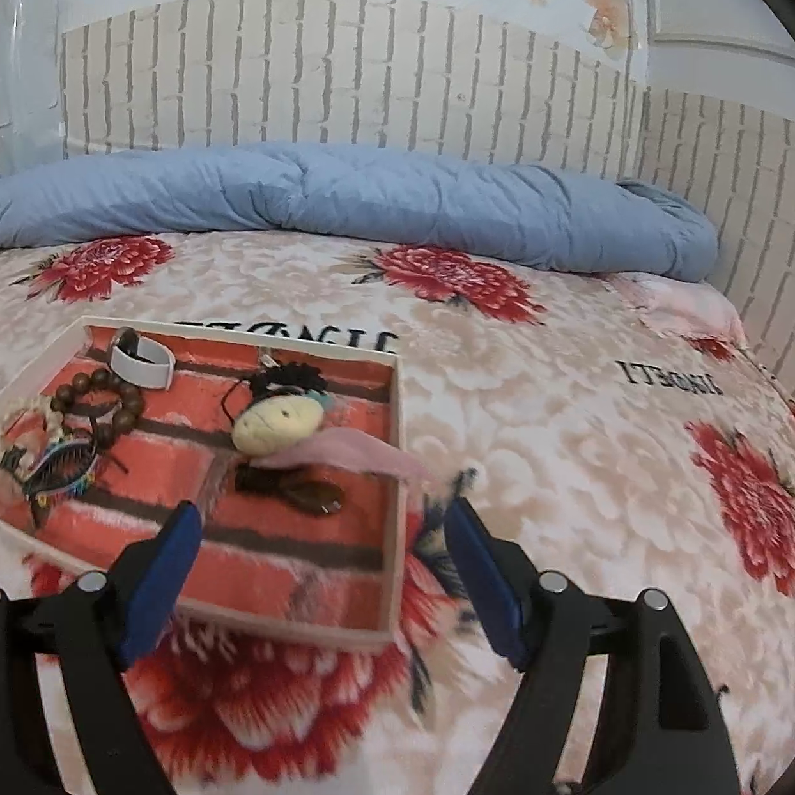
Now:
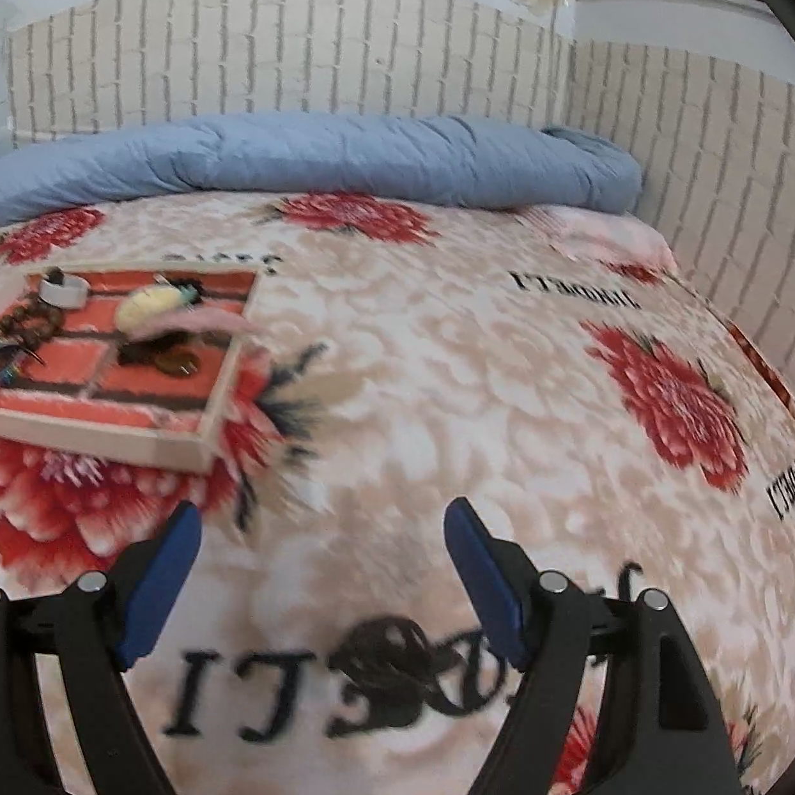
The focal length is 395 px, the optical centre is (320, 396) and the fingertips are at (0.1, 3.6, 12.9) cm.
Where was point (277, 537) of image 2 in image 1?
[453, 713]
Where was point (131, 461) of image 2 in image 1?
[278, 638]
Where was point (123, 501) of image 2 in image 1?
[272, 685]
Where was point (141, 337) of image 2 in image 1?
[272, 465]
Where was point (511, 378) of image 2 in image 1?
[647, 508]
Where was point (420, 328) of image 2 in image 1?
[563, 448]
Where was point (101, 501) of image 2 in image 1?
[240, 682]
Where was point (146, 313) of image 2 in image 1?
[282, 439]
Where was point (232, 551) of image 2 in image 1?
[410, 736]
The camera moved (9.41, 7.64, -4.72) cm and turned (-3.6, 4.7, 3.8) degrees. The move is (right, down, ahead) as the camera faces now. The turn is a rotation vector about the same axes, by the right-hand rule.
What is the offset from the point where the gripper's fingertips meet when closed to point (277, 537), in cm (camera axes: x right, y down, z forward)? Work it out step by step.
In image 1: (453, 713)
Lens distortion: too large to triangulate
Depth by eye ≈ 21.3 cm
Right of the camera ≈ -2.4 cm
Down from the camera ≈ 8.0 cm
Offset = (right, down, depth) - fingertips = (-2.4, 8.0, 21.3) - (0.1, 3.6, 12.9) = (-2.5, 4.4, 8.4) cm
Between the fingers? no
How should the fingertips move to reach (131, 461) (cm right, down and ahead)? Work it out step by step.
In image 1: (278, 638)
Lens distortion: too large to triangulate
Depth by eye ≈ 23.0 cm
Right of the camera ≈ -12.1 cm
Down from the camera ≈ 4.2 cm
Offset = (right, down, depth) - fingertips = (-12.1, 4.2, 23.0) - (0.1, 3.6, 12.9) = (-12.2, 0.6, 10.1) cm
Between the fingers? no
